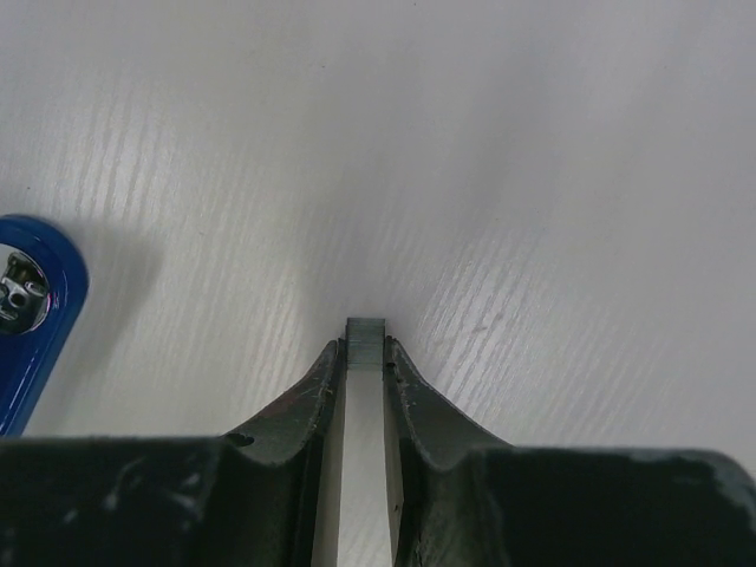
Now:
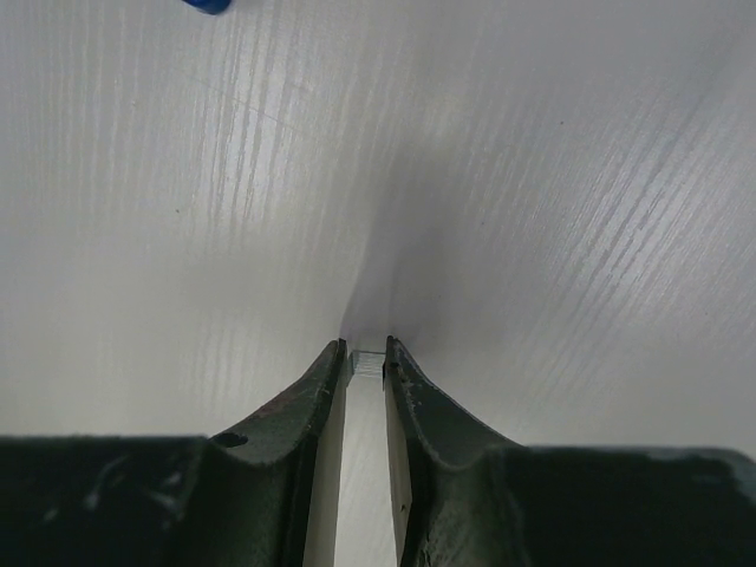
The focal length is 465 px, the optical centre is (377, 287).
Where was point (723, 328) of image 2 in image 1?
out of view
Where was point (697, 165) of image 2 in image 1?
out of view
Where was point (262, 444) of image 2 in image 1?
on the gripper
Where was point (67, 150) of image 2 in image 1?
out of view
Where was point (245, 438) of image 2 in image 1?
on the gripper
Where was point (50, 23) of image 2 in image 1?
out of view
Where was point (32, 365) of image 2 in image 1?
out of view
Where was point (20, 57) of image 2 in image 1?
out of view
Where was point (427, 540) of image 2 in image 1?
on the gripper
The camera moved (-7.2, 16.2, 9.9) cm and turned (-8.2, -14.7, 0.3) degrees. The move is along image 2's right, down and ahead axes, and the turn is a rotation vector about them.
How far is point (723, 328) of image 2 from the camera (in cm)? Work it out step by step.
Match in image 1: out of view, so can't triangulate
Depth by eye ≈ 12.4 cm
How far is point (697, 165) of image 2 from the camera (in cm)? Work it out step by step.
Match in image 1: out of view, so can't triangulate
Depth by eye ≈ 11.1 cm
